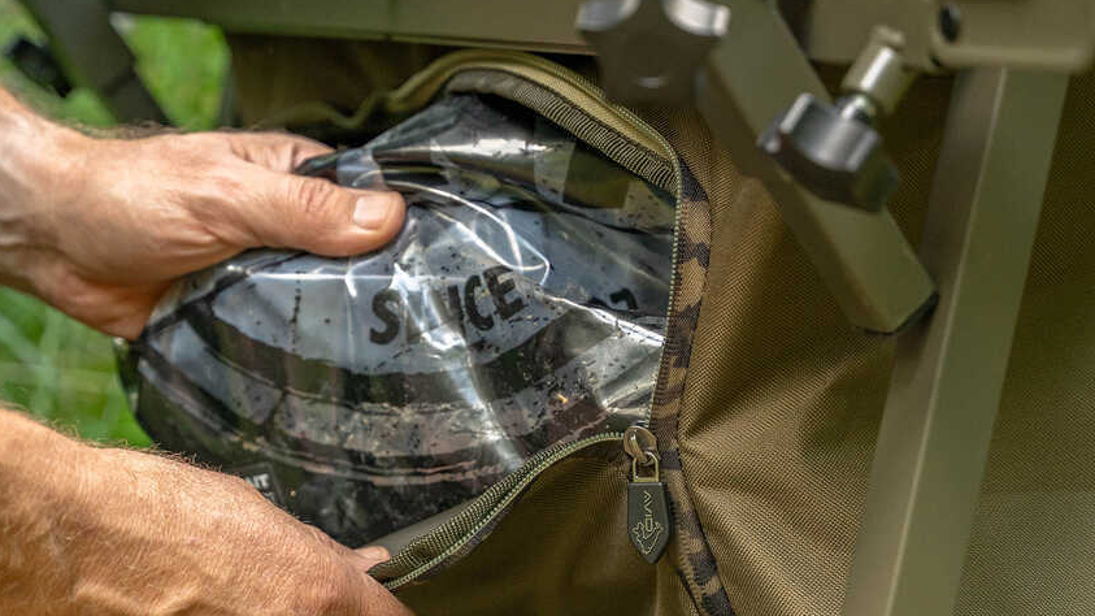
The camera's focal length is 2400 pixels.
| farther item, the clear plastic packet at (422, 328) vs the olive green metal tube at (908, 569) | The clear plastic packet. |
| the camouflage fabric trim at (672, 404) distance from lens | 69.1 cm. |
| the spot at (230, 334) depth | 78.4 cm. |
